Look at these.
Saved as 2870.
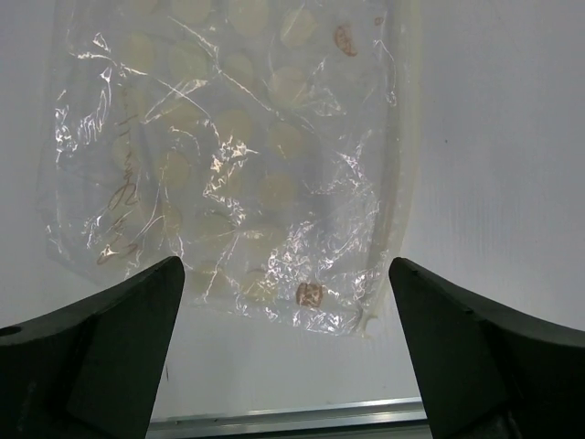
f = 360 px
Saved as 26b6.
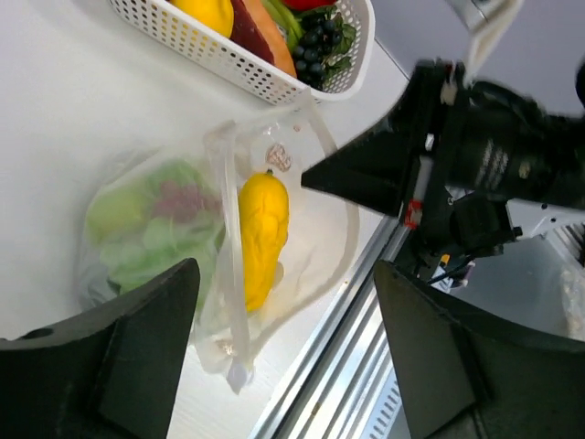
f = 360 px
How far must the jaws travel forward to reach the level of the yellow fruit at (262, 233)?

Around 100 mm to go.

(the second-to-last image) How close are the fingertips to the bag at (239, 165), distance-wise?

The fingertips are 152 mm from the bag at (239, 165).

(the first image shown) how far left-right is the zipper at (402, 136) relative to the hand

Roughly 86 mm right for the zipper at (402, 136).

